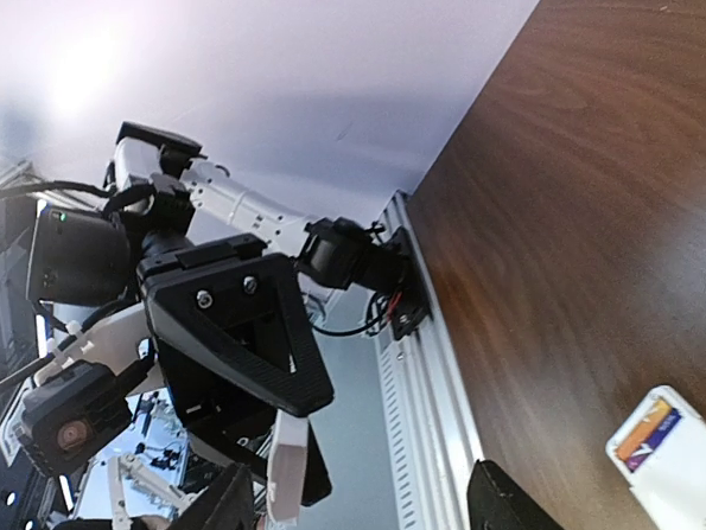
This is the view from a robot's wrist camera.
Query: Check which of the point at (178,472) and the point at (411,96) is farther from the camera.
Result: the point at (178,472)
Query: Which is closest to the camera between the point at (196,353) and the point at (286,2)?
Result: the point at (196,353)
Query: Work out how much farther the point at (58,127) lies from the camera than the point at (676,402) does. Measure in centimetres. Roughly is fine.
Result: 44 centimeters
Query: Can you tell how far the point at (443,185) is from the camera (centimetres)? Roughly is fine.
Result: 57 centimeters
